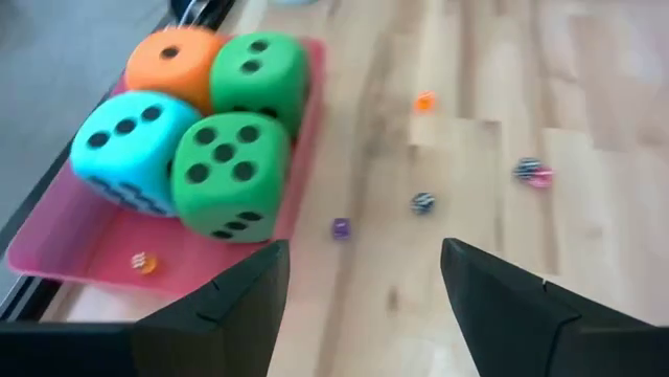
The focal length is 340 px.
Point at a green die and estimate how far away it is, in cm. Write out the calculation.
Location: (233, 150)
Edge pixels: (215, 237), (241, 112)
Span in pixels = sqrt((241 - 215)^2 + (237 - 112)^2) = 128 px
Physical span: about 10.0 cm
Depth = focal length * physical span / span in pixels = 340 * 10.0 / 128 = 26.6 cm
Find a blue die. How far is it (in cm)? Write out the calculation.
Location: (131, 132)
Edge pixels: (117, 202), (146, 91)
Span in pixels = sqrt((146 - 117)^2 + (202 - 91)^2) = 115 px
Physical span: about 9.5 cm
Depth = focal length * physical span / span in pixels = 340 * 9.5 / 115 = 28.1 cm
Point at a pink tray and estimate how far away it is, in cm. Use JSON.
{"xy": [79, 239], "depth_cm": 29.0}
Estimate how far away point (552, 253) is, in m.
0.274
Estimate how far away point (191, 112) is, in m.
0.278
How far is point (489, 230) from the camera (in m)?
0.287
